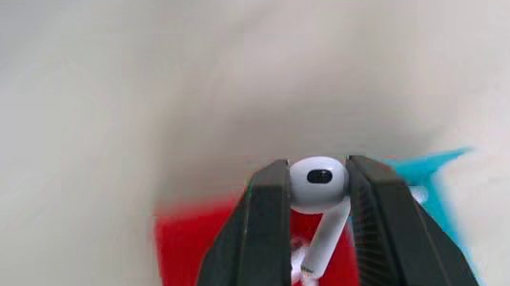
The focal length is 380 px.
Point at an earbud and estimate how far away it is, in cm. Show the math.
Position in the image: (318, 177)
Endpoints: (318, 156), (318, 213)
Size in pixels = 213 − 156 = 57 px
Physical size ≈ 1.5 cm
Depth = focal length × physical size ÷ size in pixels = 380 × 1.5 ÷ 57 = 10.0 cm
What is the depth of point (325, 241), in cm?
10.8
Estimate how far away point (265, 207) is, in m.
0.072
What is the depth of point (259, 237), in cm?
6.6
